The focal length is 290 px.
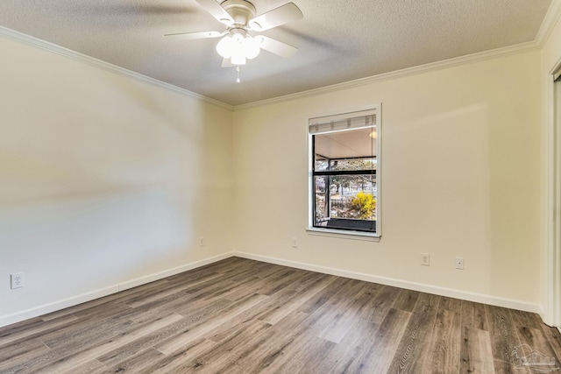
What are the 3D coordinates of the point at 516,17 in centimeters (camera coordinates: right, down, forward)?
(175, -126, 213)

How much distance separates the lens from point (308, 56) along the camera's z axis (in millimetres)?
2795

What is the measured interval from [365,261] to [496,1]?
263 centimetres

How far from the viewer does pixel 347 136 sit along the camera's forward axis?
12.3 feet

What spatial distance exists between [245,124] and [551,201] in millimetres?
3599

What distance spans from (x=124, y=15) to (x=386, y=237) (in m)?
3.20

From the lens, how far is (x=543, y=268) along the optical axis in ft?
7.86

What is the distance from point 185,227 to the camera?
12.5 feet

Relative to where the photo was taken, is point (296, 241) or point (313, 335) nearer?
point (313, 335)

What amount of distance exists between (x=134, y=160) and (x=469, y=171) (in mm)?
3492

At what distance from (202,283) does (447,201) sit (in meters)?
2.79

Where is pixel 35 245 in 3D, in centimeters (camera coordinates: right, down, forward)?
(-211, 51, 248)

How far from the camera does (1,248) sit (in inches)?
90.8

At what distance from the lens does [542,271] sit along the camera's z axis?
2.43 meters

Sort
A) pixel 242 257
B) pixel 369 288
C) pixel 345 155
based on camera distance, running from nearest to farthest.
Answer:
pixel 369 288
pixel 345 155
pixel 242 257

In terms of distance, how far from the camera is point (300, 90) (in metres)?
3.78

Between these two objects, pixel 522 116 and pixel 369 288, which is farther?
pixel 369 288

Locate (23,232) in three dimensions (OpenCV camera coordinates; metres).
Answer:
(-2.16, 0.38, 2.41)

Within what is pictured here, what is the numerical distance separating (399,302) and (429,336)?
622 mm

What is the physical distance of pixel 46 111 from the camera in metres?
2.55

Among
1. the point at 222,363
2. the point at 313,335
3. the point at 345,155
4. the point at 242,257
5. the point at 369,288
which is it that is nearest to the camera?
the point at 222,363

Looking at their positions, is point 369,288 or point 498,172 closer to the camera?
point 498,172

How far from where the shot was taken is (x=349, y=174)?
3.68 m
